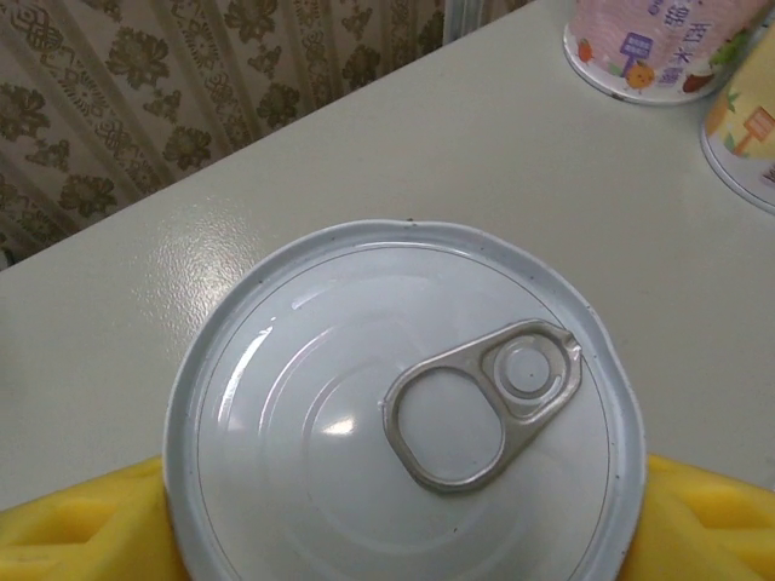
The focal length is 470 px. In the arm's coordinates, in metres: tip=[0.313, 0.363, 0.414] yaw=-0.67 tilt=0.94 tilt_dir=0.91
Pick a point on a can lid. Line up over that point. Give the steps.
Can lid: pixel (405, 404)
Spot straight below the gripper: (396, 470)
Gap right in the picture: about 0.002 m
Gap up in the picture: about 0.008 m
Picture right, in the arm's axes = (cos(yaw), sin(yaw)) = (cos(-0.67), sin(-0.67)) = (0.784, -0.621)
Picture up, in the arm's axes = (-sin(yaw), cos(yaw)) = (0.621, 0.784)
Move = gap right * picture right + gap up * picture up = 0.002 * (0.784, -0.621) + 0.008 * (0.621, 0.784) = (0.007, 0.005) m
Target = tip + move = (0.313, 0.363) + (0.007, 0.005) = (0.320, 0.368) m
Length of the move = sqrt(0.007^2 + 0.005^2) = 0.009 m
Lined up already (within 0.02 m)? 0.009 < 0.02, so yes
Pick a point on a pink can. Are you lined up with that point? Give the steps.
Pink can: pixel (647, 51)
Spot straight below the gripper: (396, 470)
Gap right in the picture: about 0.102 m
Gap up in the picture: about 0.159 m
Picture right, in the arm's axes = (cos(yaw), sin(yaw)) = (cos(-0.67), sin(-0.67)) = (0.784, -0.621)
Picture up, in the arm's axes = (-sin(yaw), cos(yaw)) = (0.621, 0.784)
Move = gap right * picture right + gap up * picture up = 0.102 * (0.784, -0.621) + 0.159 * (0.621, 0.784) = (0.179, 0.061) m
Target = tip + move = (0.313, 0.363) + (0.179, 0.061) = (0.492, 0.424) m
Length of the move = sqrt(0.179^2 + 0.061^2) = 0.189 m
Lined up (within 0.02 m)? 0.189 >= 0.02, so no
